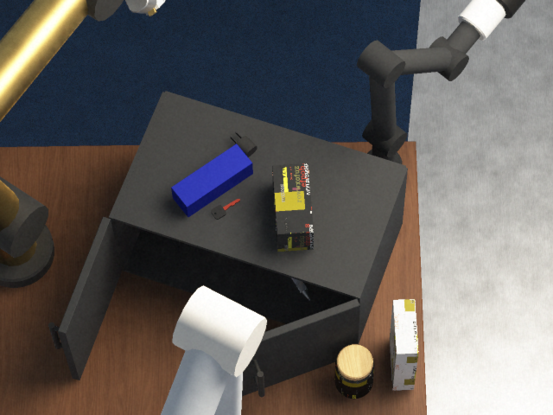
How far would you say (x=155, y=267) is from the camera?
143.45 inches

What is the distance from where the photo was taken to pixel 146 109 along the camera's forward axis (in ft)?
13.426

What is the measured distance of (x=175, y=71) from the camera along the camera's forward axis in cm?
394.8

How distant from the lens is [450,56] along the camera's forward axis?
3.507m

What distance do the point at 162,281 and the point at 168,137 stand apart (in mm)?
286

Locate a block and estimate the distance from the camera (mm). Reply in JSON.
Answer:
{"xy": [212, 180], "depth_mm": 3421}

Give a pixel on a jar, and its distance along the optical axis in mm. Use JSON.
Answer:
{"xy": [354, 372], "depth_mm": 3450}

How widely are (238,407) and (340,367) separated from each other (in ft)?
1.935

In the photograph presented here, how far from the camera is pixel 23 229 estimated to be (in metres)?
3.472

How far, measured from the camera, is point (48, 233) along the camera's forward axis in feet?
11.962

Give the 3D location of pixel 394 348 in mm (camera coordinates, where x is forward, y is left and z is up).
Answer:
(3437, -201, -241)

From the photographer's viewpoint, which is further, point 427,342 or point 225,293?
point 427,342

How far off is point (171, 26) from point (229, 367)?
1249 mm

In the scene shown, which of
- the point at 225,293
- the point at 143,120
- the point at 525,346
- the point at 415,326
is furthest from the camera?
the point at 525,346

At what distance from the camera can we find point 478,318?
459.1 centimetres

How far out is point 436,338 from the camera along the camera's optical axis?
4.572 metres

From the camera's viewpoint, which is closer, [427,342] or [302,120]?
[302,120]

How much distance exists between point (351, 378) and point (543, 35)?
1696 millimetres

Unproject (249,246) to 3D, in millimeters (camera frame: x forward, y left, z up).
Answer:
(3415, 46, -67)
